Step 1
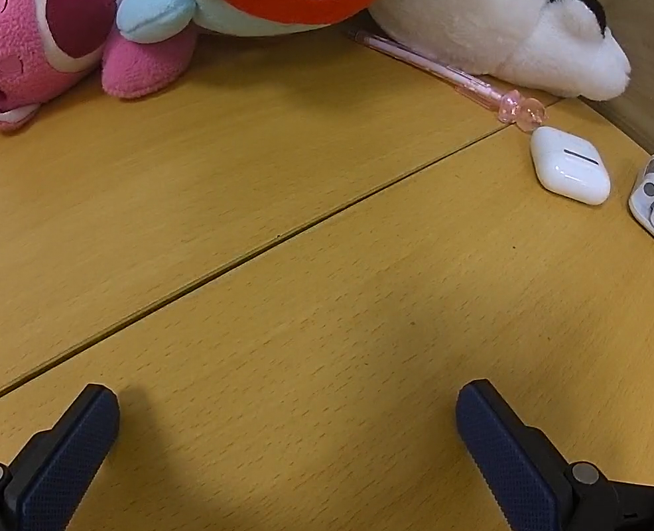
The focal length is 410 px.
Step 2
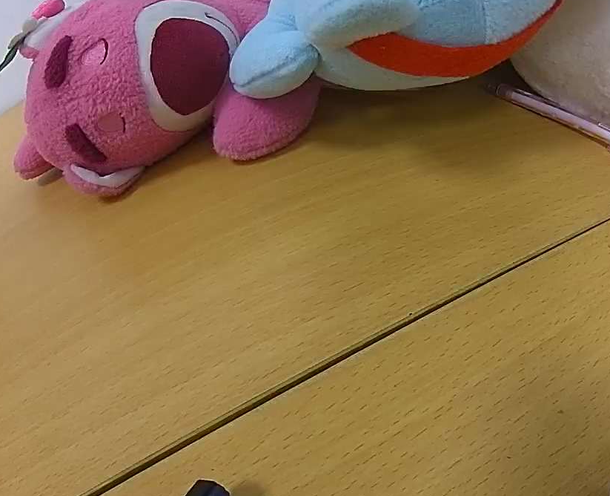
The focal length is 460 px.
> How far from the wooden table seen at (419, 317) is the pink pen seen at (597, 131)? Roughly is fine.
16 cm
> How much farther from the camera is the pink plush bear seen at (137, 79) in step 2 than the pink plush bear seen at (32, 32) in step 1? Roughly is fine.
6 cm
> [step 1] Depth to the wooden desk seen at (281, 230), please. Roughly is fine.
15 cm
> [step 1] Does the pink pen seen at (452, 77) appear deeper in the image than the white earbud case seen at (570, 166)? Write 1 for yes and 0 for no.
1
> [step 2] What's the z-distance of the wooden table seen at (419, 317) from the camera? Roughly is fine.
14 cm
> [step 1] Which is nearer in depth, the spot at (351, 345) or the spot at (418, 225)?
the spot at (351, 345)
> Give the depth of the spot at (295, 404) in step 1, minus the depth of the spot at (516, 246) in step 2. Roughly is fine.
-5 cm
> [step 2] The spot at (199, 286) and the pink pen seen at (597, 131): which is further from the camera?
the pink pen seen at (597, 131)
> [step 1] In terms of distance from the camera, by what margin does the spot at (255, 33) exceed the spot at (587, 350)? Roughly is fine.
4 cm
